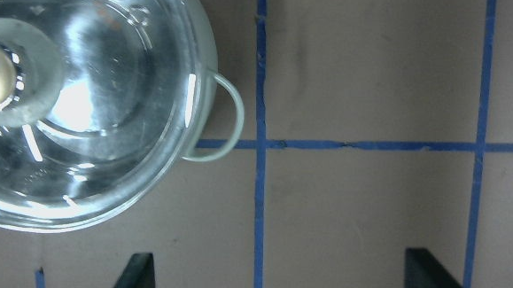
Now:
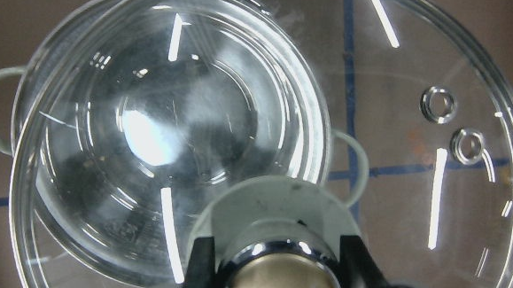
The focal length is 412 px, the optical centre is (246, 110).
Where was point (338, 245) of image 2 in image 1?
moved
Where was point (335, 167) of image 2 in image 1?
[243, 135]
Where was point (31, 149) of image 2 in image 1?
out of view
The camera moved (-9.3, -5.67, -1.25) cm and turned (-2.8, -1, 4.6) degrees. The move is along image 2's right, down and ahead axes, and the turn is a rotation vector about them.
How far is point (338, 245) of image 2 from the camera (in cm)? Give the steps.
Match in image 1: it moved, so can't triangulate
Depth by eye ≈ 15.3 cm
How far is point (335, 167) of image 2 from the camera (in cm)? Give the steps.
Match in image 1: (243, 135)
Lens distortion: small
Without the rotation = (243, 135) rotated by (2.8, 1, -4.6) degrees = (251, 115)
Shift in x = 251 - 335 = -84 px
Pixels from centre = 251 - 246 = 5 px
Depth = (focal length × move right - pixels from centre × move ahead) / shift = (412 × (-9.3) - 5 × (-1.25)) / (-84) = (-3831.6 - (-6.25)) / (-84) = -3825.35 / (-84) = 45.5 cm
